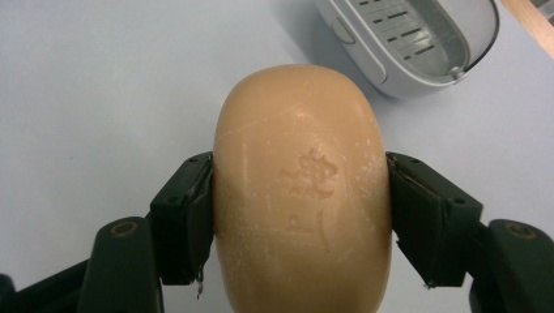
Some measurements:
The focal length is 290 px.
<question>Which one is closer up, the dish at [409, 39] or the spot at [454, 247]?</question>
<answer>the spot at [454, 247]</answer>
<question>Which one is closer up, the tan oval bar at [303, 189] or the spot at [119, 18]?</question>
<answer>the tan oval bar at [303, 189]</answer>
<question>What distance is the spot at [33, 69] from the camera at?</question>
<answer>approximately 19.3 centimetres</answer>
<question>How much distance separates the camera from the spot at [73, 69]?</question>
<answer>approximately 19.7 centimetres</answer>
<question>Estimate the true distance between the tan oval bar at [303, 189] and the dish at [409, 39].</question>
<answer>approximately 18.1 centimetres</answer>
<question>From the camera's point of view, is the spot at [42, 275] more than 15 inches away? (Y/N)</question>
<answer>N</answer>
